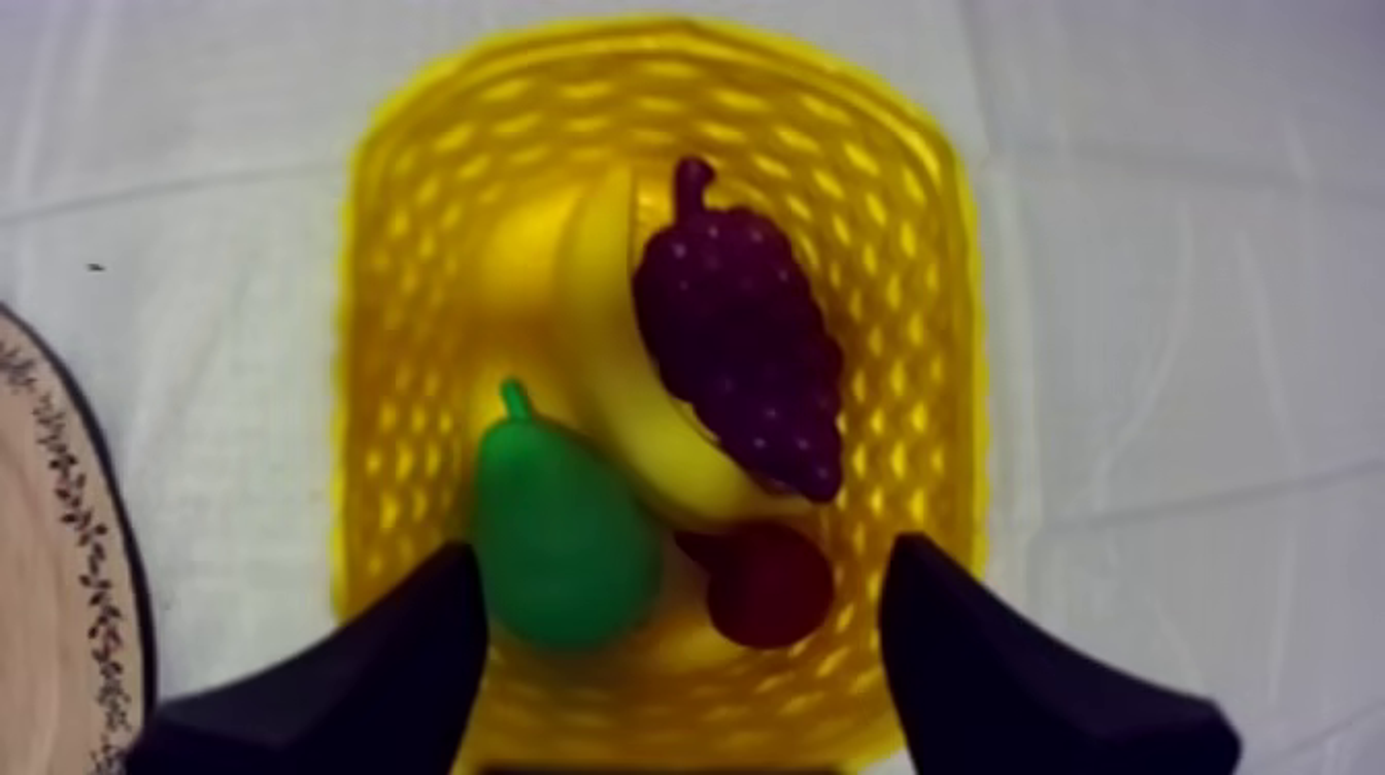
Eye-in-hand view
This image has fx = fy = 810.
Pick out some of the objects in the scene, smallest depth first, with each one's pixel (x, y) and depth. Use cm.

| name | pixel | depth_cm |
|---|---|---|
| beige patterned plate | [77, 675] | 24.7 |
| green toy pear | [569, 557] | 24.7 |
| yellow plastic basket | [466, 182] | 24.9 |
| red toy fruit | [769, 586] | 24.9 |
| purple grape bunch | [732, 326] | 26.4 |
| yellow toy banana | [619, 394] | 27.0 |

